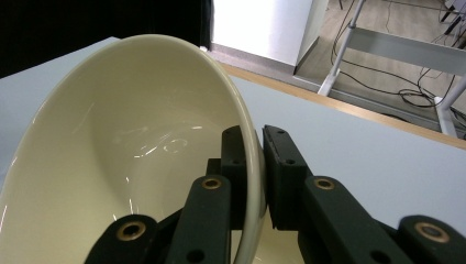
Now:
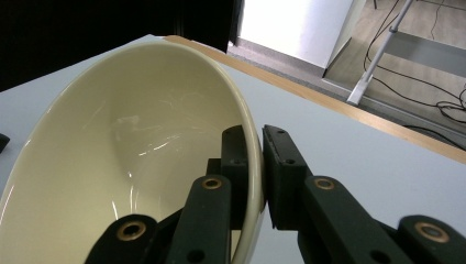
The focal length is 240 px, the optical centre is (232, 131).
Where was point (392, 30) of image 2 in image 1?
[351, 26]
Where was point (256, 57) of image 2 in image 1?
[230, 60]
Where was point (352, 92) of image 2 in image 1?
[321, 87]
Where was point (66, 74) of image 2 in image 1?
[32, 73]
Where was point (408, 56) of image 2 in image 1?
[368, 50]
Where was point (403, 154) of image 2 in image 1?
[327, 117]
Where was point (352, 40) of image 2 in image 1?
[320, 38]
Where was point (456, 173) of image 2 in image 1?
[367, 128]
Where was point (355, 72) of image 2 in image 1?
[324, 67]
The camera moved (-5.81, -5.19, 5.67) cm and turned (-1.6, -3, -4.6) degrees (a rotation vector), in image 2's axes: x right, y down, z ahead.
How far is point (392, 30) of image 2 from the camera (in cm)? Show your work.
In image 1: (351, 26)
Lens distortion: small
Corrected for the turn = (351, 26) rotated by (1.6, 3, 4.6) degrees = (377, 26)
Disparity in x = 377 - 392 = -15 px
Pixels from centre = 377 - 232 = 145 px
Depth = (focal length * move right - pixels from centre * move ahead) / disparity = (240 * (-5.81) - 145 * 5.67) / (-15) = (-1394.4 - 822.15) / (-15) = -2216.55 / (-15) = 147.8 cm
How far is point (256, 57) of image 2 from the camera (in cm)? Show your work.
In image 1: (230, 60)
Lens distortion: small
Corrected for the turn = (230, 60) rotated by (1.6, 3, 4.6) degrees = (249, 53)
Disparity in x = 249 - 256 = -7 px, too small to triangulate
Depth ≈ 197.2 cm
